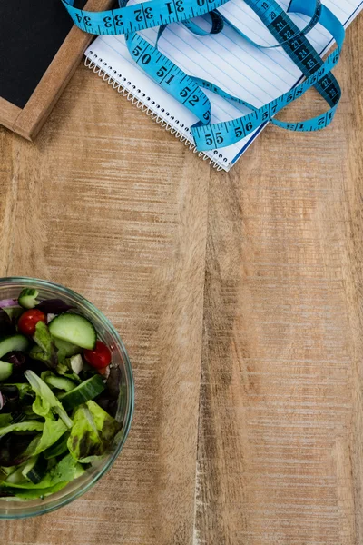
Of the two, the cucumber slice at x=73, y=330 and the notebook spiral binding, which is closest to the camera? Answer in a sentence. The cucumber slice is the nearer one.
Based on this photo, what's the distance between the notebook spiral binding at x=146, y=105 and the cucumber slice at x=73, y=330? Tell me briefly. Roughly 236 millimetres in a straight line.
What is the true length of the cucumber slice at x=73, y=330, not its size in pixels? Answer in a sentence. That's around 36 millimetres.
Whats the length of the notebook spiral binding
Tell me briefly. Best guess, 155 millimetres.
